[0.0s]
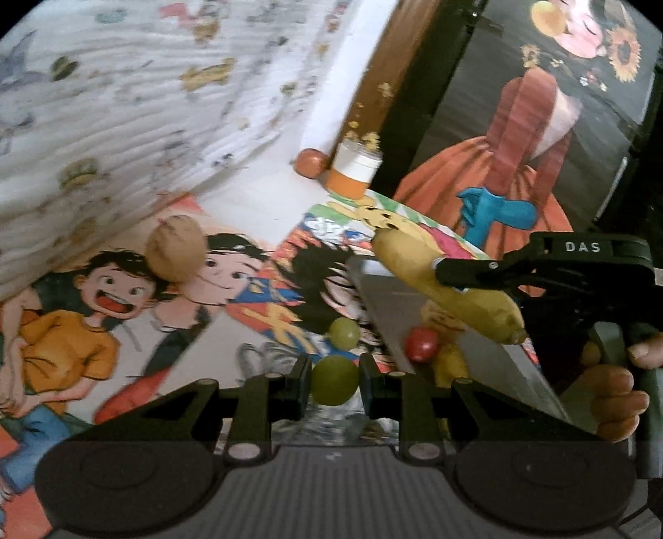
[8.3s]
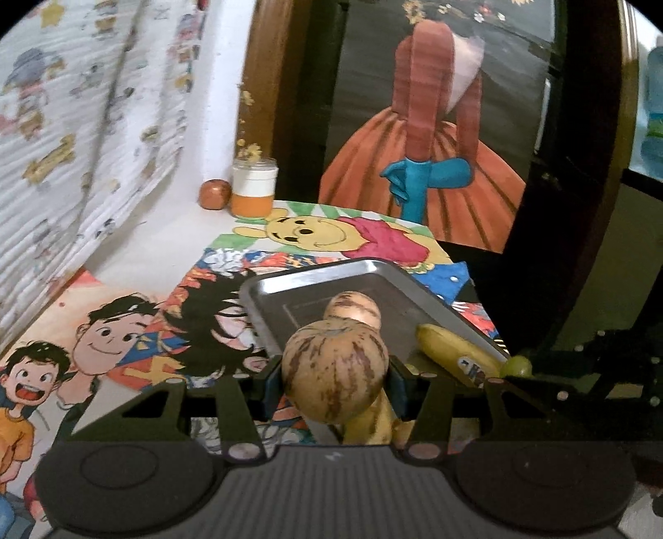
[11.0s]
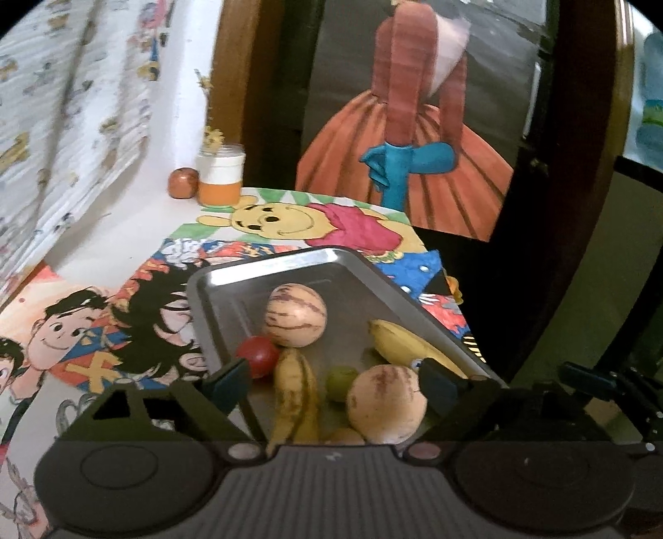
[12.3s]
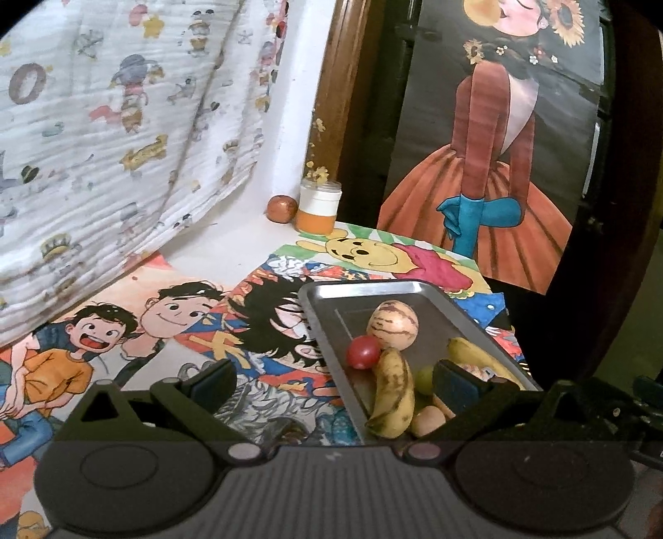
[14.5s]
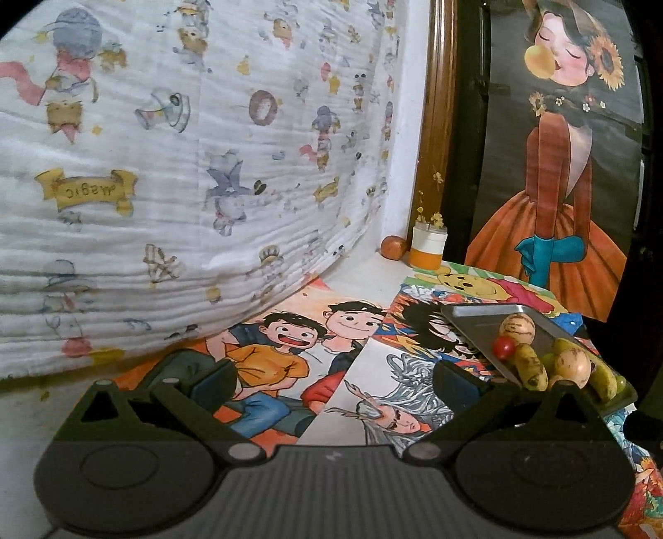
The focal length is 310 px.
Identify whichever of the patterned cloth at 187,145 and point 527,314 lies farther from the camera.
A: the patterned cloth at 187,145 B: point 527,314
B
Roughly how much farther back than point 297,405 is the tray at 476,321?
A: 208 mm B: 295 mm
A
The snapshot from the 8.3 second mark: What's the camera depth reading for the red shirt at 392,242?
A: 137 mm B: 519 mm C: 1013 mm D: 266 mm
B
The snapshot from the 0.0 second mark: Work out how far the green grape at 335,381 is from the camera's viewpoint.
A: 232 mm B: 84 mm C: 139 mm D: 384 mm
C
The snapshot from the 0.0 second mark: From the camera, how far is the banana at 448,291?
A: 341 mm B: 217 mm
B
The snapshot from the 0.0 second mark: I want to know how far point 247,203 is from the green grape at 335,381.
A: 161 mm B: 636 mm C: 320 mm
C
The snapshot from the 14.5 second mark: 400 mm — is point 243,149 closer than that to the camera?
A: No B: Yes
B
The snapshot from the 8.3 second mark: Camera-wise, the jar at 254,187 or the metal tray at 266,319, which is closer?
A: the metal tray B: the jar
A
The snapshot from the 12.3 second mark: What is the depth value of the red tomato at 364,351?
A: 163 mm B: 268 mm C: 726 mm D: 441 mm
B
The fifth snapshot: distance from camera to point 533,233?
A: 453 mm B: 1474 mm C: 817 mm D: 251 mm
C
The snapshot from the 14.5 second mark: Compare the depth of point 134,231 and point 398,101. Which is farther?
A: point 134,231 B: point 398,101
B
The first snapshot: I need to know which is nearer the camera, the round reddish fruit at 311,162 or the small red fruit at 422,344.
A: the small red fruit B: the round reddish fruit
A
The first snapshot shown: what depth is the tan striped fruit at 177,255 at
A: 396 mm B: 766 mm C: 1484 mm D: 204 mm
D
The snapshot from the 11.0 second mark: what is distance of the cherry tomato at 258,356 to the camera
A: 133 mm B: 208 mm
B
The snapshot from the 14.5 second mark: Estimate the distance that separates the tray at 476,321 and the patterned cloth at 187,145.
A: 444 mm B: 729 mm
A
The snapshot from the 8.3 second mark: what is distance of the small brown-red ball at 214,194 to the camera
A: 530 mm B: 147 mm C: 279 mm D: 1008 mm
A
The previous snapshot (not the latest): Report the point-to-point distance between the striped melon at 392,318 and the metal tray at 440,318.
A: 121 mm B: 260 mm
A
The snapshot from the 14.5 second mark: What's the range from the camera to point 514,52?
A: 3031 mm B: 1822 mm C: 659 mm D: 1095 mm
C
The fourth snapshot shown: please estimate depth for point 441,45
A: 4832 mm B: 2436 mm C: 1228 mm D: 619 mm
D
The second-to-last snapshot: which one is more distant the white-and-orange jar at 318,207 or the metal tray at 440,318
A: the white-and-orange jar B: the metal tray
A
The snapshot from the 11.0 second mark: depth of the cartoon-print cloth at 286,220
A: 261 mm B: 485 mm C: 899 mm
B
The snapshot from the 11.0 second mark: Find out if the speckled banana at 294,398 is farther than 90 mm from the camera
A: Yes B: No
A
